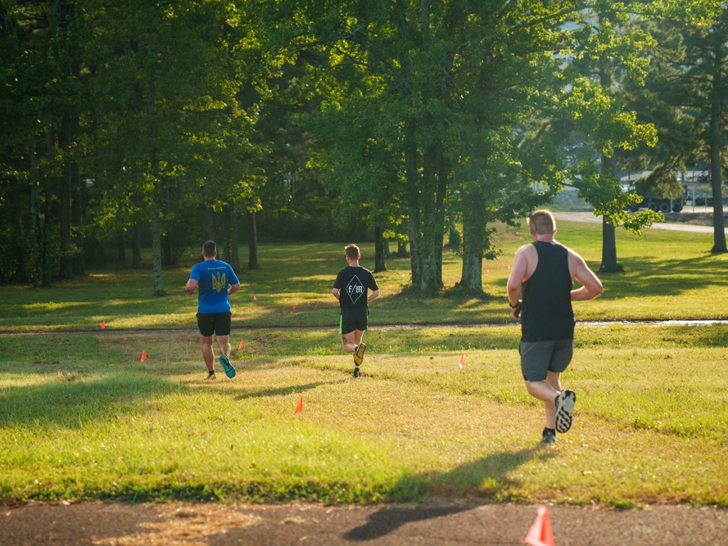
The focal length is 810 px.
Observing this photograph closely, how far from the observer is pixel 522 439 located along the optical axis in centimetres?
786

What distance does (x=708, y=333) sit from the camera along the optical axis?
19099 millimetres

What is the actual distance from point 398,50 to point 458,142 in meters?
4.03

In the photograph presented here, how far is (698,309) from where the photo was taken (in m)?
24.1

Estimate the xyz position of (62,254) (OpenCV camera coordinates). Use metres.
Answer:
(-15.11, -0.95, 40.24)

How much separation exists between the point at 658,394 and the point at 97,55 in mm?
28067

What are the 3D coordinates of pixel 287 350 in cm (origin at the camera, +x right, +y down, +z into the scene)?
(-171, 174, 1805)

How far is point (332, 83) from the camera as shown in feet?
102

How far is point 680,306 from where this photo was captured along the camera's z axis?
2533 centimetres

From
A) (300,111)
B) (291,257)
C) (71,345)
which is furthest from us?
(291,257)

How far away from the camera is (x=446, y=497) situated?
20.5 feet

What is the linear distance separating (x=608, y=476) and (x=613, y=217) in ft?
77.0

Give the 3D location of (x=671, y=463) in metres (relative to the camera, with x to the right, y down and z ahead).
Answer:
(2.60, 1.61, 6.87)

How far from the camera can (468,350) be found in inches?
672

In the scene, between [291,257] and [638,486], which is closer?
[638,486]

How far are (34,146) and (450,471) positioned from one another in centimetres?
3396

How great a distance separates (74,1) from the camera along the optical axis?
30.9 metres

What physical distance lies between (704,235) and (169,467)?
65.5m

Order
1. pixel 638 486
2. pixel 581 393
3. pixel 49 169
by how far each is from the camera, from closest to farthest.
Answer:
pixel 638 486, pixel 581 393, pixel 49 169

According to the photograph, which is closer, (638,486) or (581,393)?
(638,486)

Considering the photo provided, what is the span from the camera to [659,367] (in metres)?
12.5

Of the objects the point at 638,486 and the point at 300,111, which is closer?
the point at 638,486

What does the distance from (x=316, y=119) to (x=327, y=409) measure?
20567 mm
